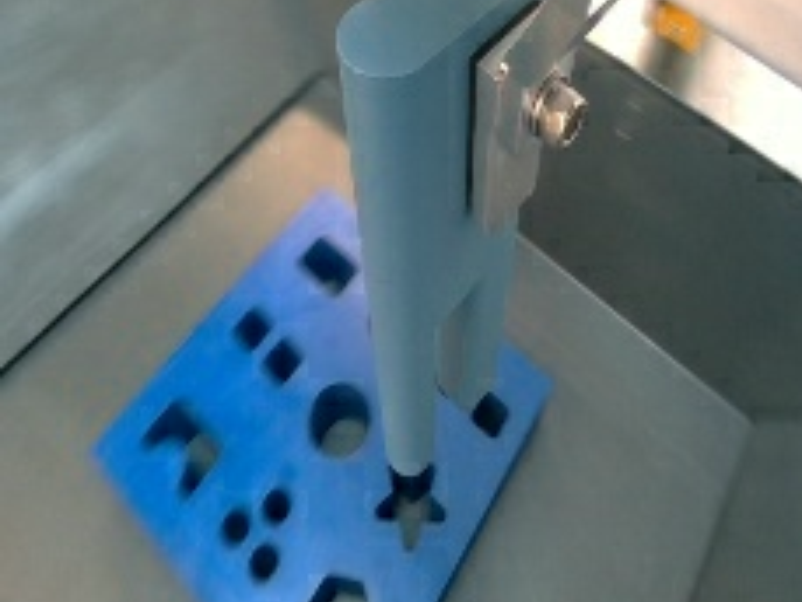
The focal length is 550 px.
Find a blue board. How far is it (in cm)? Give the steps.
Position in the image: (253, 460)
Endpoints: (183, 346), (449, 574)
Size in pixels = sqrt((449 - 183)**2 + (574 - 346)**2) = 350 px
Real size ~ 22.5 cm
Depth = focal length * real size / size in pixels = 550 * 22.5 / 350 = 35.4 cm
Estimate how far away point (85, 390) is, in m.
0.435
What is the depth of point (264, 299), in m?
0.419
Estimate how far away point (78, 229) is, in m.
0.465
